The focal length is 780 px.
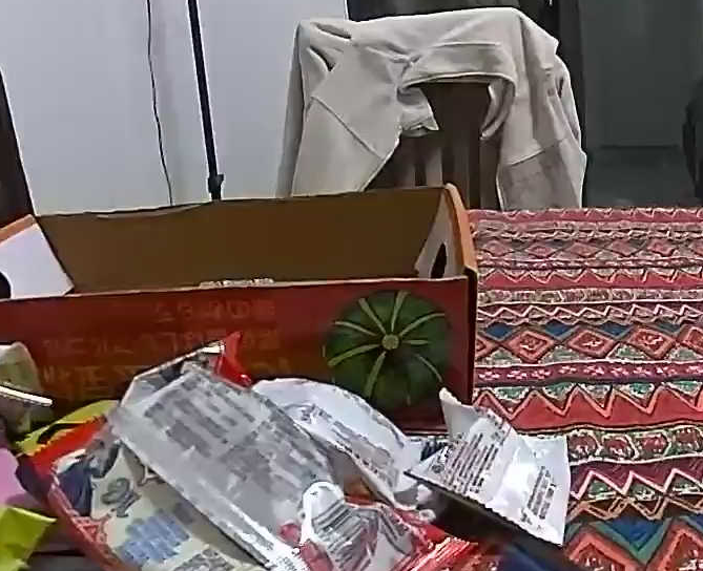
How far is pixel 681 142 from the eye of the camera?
7.689ft

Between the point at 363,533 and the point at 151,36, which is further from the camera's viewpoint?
the point at 151,36

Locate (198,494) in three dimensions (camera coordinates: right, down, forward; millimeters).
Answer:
(-45, 62, 221)

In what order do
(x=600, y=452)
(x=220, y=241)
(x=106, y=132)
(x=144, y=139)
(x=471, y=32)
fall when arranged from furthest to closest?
1. (x=144, y=139)
2. (x=106, y=132)
3. (x=471, y=32)
4. (x=220, y=241)
5. (x=600, y=452)

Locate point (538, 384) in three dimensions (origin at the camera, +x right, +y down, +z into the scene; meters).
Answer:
(0.097, 0.049, 0.393)

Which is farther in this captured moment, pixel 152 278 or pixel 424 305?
pixel 152 278

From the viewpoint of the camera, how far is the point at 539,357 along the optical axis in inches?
16.85

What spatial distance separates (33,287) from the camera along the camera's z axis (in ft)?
1.818

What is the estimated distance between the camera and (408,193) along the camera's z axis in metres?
0.559

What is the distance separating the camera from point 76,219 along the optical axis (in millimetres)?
585

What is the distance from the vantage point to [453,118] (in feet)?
4.619

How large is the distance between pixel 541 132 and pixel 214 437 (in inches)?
48.47

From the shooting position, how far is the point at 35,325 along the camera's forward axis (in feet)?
1.190

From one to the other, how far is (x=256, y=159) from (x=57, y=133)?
60.9 centimetres

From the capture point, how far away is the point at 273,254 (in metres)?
0.578

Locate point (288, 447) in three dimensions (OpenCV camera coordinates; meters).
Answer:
(-0.019, 0.049, 0.231)

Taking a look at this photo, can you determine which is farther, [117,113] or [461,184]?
[117,113]

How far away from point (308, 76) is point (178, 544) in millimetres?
1284

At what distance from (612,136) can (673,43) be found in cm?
37.6

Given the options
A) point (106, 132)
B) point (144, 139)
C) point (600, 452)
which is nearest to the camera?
point (600, 452)

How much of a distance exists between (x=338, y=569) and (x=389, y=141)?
123.9 centimetres

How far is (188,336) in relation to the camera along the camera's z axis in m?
0.359

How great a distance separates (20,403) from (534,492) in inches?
8.44
